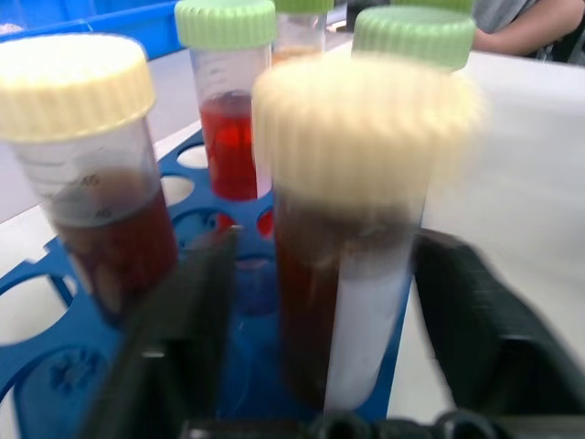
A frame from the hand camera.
Q: Please tell me whether the blue rack at column 55, row 367 or pixel column 325, row 296 is farther from the camera.
A: It's the blue rack at column 55, row 367.
Q: Estimate depth: pixel column 111, row 258. Answer in m.
A: 0.100 m.
Q: is pixel column 17, row 101 closer than 0.03 m to the camera
Yes or no?
A: no
Q: Check which of pixel column 66, row 218 and pixel column 45, row 264 is farther from the camera.
A: Pixel column 45, row 264 is further.
Q: From the camera, how far is pixel column 114, row 55? Answer in m.
A: Roughly 0.082 m from the viewpoint.
Q: Can you tell how far pixel column 42, row 390 is from the camera? Answer in m.
A: 0.101 m or so.
Q: What's the distance between pixel column 325, row 296 and the blue rack at column 55, row 367? Answer in m.
A: About 0.086 m.
